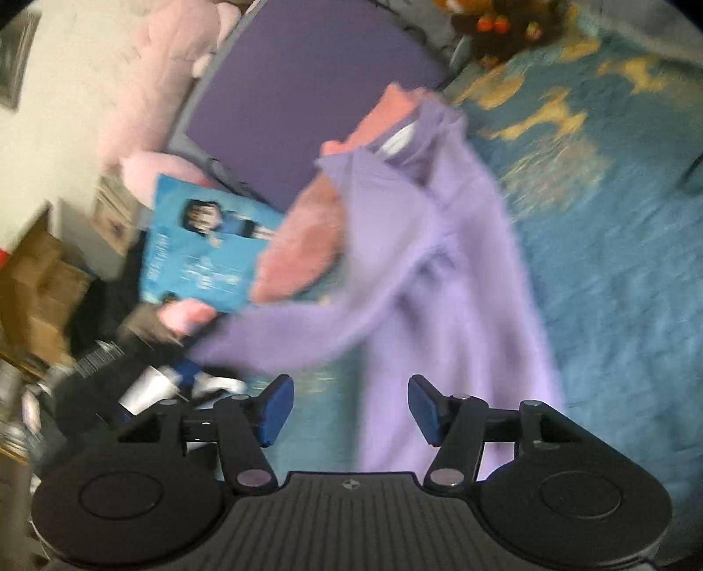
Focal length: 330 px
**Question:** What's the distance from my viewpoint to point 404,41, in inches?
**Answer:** Roughly 17.0 in.

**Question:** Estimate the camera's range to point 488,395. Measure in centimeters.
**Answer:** It's roughly 18.8 cm from the lens.

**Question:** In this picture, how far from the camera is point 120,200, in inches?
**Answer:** Its depth is about 34.8 in.

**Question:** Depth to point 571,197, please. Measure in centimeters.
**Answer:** Approximately 20.6 cm.

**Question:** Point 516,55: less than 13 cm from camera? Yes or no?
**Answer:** No

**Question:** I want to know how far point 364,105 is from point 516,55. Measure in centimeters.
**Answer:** 30.2 cm

